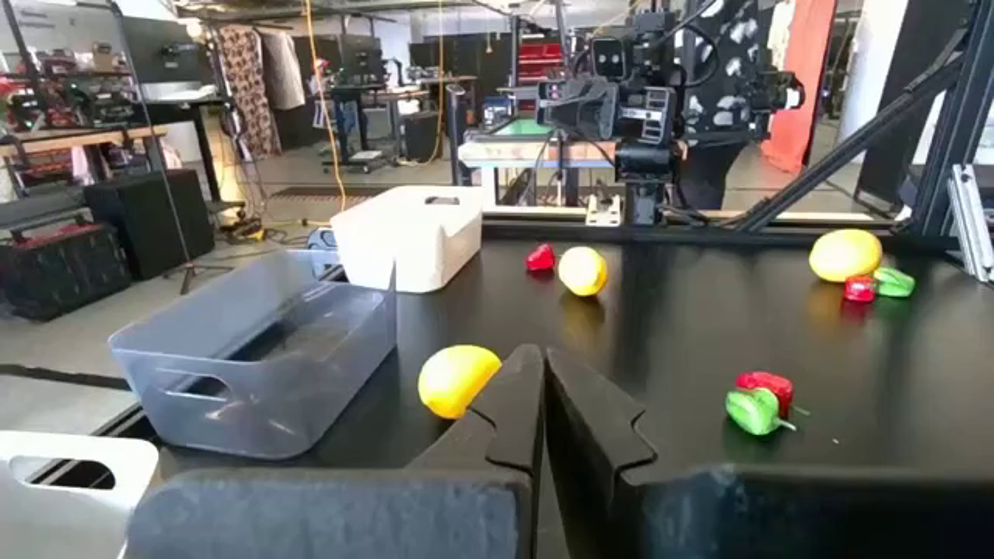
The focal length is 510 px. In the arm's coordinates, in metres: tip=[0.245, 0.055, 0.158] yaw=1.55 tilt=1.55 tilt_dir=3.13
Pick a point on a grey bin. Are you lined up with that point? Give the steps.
Grey bin: at (277, 388)
Spot straight below the gripper: below the picture
Gap right in the picture ≈ -0.153 m
Gap up in the picture ≈ 0.166 m
Picture right, in the arm's axes = (cos(yaw), sin(yaw)) = (cos(1.55), sin(1.55)) = (0.021, 1.000)
Picture up, in the arm's axes = (-sin(yaw), cos(yaw)) = (-1.000, 0.021)
Move = gap right × picture right + gap up × picture up = -0.153 × (0.021, 1.000) + 0.166 × (-1.000, 0.021) = (-0.169, -0.150) m
New position = tip + move = (0.245, 0.055) + (-0.169, -0.150) = (0.076, -0.095) m
Length of the move = √((-0.169)² + (-0.150)²) = 0.226 m
Lined up (within 0.02 m)? 0.226 ≥ 0.02, so no
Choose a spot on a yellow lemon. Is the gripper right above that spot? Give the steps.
Yellow lemon: at (460, 367)
Spot straight below the gripper: below the picture
Gap right in the picture ≈ -0.045 m
Gap up in the picture ≈ 0.204 m
Picture right, in the arm's axes = (cos(yaw), sin(yaw)) = (cos(1.55), sin(1.55)) = (0.021, 1.000)
Picture up, in the arm's axes = (-sin(yaw), cos(yaw)) = (-1.000, 0.021)
Move = gap right × picture right + gap up × picture up = -0.045 × (0.021, 1.000) + 0.204 × (-1.000, 0.021) = (-0.205, -0.041) m
New position = tip + move = (0.245, 0.055) + (-0.205, -0.041) = (0.040, 0.014) m
Length of the move = √((-0.205)² + (-0.041)²) = 0.209 m
Lined up (within 0.02 m)? 0.209 ≥ 0.02, so no
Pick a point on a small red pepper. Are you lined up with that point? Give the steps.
Small red pepper: at (757, 379)
Spot straight below the gripper: below the picture
Gap right in the picture ≈ 0.161 m
Gap up in the picture ≈ 0.208 m
Picture right, in the arm's axes = (cos(yaw), sin(yaw)) = (cos(1.55), sin(1.55)) = (0.021, 1.000)
Picture up, in the arm's axes = (-sin(yaw), cos(yaw)) = (-1.000, 0.021)
Move = gap right × picture right + gap up × picture up = 0.161 × (0.021, 1.000) + 0.208 × (-1.000, 0.021) = (-0.205, 0.165) m
New position = tip + move = (0.245, 0.055) + (-0.205, 0.165) = (0.040, 0.220) m
Length of the move = √((-0.205)² + 0.165²) = 0.263 m
Lined up (within 0.02 m)? 0.263 ≥ 0.02, so no
